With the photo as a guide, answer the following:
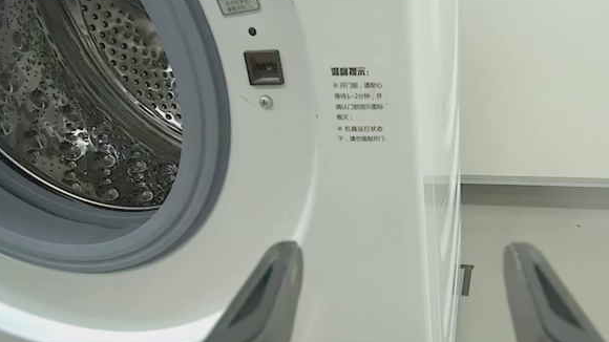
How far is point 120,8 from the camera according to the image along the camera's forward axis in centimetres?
72.9

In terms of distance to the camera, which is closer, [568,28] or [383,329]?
[383,329]

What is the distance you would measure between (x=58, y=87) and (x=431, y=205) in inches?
22.35

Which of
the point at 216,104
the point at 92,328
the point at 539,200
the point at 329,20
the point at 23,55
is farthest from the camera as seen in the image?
the point at 539,200

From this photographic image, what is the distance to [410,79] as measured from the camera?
0.275 m

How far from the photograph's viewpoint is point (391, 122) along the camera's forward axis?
0.288 m

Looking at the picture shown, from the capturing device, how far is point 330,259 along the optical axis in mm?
347

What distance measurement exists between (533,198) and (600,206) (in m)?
0.124

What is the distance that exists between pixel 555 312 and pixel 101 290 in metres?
0.436

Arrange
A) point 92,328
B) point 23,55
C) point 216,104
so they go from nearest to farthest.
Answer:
point 216,104 → point 92,328 → point 23,55

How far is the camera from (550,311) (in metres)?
0.079

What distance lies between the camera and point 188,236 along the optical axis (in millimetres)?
395

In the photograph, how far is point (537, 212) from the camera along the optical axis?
37.01 inches

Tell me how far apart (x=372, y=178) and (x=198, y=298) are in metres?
0.196

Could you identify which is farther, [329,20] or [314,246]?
[314,246]

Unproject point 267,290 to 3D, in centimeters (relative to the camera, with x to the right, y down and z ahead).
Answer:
(-0.6, 2.1, 9.0)

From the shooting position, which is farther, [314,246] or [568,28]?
[568,28]

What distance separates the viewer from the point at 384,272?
1.114 ft

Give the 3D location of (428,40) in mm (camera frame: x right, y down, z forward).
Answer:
(70, -74, 291)

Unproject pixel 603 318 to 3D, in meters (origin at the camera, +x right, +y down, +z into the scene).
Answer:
(0.422, 0.209, 0.673)

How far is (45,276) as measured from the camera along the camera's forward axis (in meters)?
0.467

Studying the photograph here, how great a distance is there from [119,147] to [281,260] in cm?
68.7

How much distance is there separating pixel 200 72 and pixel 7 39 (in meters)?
0.454
